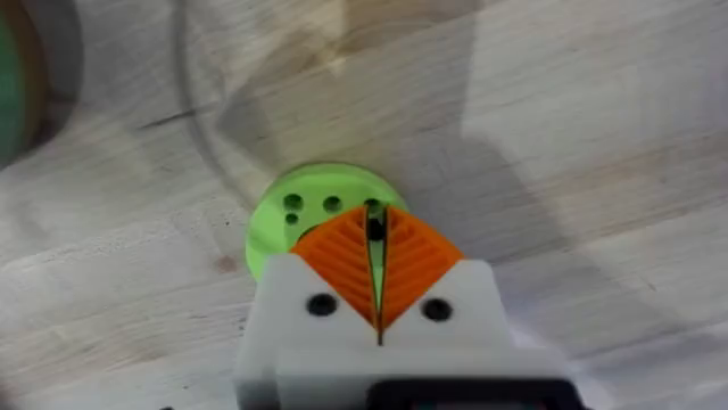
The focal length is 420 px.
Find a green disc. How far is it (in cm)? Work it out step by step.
Pixel: (313, 211)
Edges: (244, 239), (379, 175)
Span in pixels = sqrt((379 - 244)^2 + (239 - 175)^2) = 149 px
Real span: about 7.5 cm
Distance = focal length * real span / span in pixels = 420 * 7.5 / 149 = 21.1 cm
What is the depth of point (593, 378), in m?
0.28
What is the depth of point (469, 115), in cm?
20.6
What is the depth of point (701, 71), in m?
0.20
